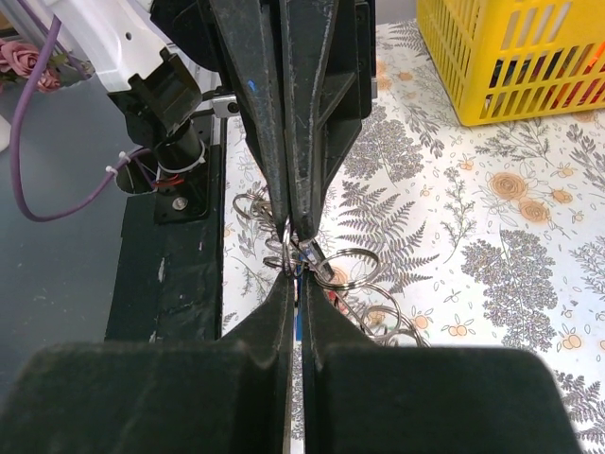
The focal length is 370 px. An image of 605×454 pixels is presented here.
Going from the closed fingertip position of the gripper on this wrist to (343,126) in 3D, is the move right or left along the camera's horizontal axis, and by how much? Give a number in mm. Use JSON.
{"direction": "right", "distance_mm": 20}

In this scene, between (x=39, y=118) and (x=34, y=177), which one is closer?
(x=34, y=177)

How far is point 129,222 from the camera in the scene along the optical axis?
467 mm

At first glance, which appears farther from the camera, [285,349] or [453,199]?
[453,199]

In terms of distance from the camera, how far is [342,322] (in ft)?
0.301

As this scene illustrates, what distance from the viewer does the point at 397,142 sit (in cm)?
48.3

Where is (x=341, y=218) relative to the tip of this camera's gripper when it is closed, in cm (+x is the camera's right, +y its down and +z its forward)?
(4.6, -3.4, 28.1)

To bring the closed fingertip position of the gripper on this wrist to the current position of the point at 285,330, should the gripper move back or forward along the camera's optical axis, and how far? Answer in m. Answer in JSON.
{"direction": "back", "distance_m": 0.061}

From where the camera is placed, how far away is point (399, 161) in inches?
18.29

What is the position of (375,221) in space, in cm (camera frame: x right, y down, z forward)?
(8.3, -1.1, 42.2)

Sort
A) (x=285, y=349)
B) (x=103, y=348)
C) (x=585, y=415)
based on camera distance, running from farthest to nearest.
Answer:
(x=585, y=415) > (x=285, y=349) > (x=103, y=348)

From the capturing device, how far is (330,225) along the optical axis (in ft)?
1.400

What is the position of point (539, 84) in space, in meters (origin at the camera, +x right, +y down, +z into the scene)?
(0.268, -0.166, 0.417)

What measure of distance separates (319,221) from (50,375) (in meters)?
0.099

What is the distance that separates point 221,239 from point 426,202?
9.56 inches

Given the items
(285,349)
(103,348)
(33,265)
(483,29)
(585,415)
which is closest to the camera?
(103,348)

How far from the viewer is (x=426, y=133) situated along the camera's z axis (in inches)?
19.08

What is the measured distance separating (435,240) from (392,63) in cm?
32.0

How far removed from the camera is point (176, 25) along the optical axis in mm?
249

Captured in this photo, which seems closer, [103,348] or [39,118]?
[103,348]

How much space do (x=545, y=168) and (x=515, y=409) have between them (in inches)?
19.30

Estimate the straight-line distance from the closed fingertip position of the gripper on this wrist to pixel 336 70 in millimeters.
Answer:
87

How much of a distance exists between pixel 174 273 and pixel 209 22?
1.042 ft

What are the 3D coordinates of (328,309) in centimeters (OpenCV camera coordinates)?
(0.7, 2.1, 10.1)

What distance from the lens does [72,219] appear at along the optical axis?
1.592ft

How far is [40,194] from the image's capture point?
520mm

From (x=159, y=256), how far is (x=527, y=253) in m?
0.403
